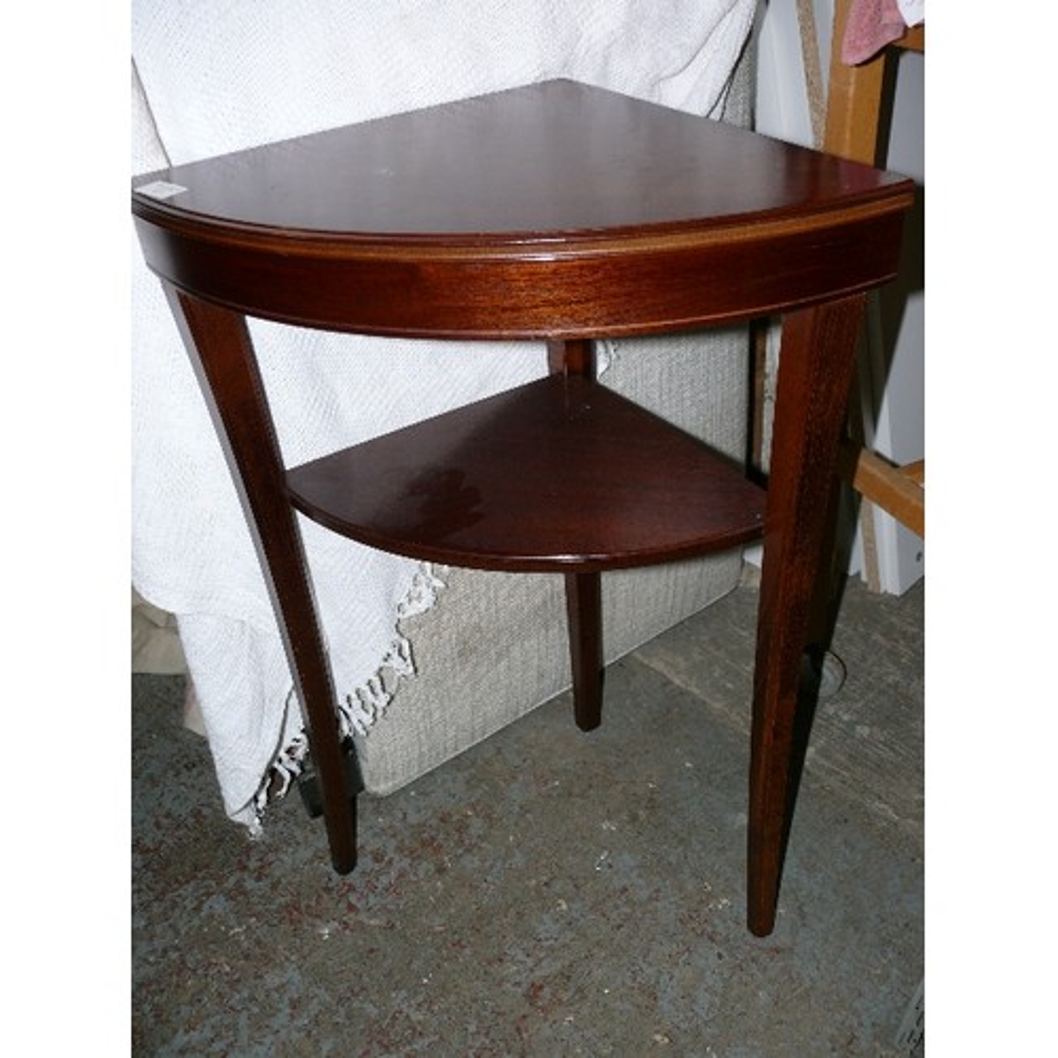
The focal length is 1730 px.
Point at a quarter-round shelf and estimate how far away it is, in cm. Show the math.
Position in the image: (534, 485)
Opposite edges: (288, 485), (762, 489)
Size in the image = √((762 − 288)² + (489 − 485)²) = 474 px
Actual size ≈ 41.7 cm
Distance from the camera = focal length × actual size / size in the image = 1730 × 41.7 / 474 = 152.2 cm
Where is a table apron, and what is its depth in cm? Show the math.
Position in the image: (530, 282)
Opposite edges: (161, 276), (891, 276)
Size in the image = 891 − 161 = 730 px
Actual size ≈ 51.2 cm
Distance from the camera = focal length × actual size / size in the image = 1730 × 51.2 / 730 = 121.3 cm
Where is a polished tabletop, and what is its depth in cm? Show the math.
Position in the image: (515, 176)
Opposite edges: (134, 189), (896, 176)
Size in the image = √((896 − 134)² + (189 − 176)²) = 762 px
Actual size ≈ 58.7 cm
Distance from the camera = focal length × actual size / size in the image = 1730 × 58.7 / 762 = 133.3 cm
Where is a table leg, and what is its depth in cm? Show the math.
Position in the image: (792, 568)
Opposite edges: (754, 929), (824, 307)
Size in the image = √((824 − 754)² + (929 − 307)²) = 626 px
Actual size ≈ 50.2 cm
Distance from the camera = focal length × actual size / size in the image = 1730 × 50.2 / 626 = 138.7 cm
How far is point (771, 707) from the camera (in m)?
1.491
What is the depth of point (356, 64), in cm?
150.2
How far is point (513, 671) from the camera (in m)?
1.925
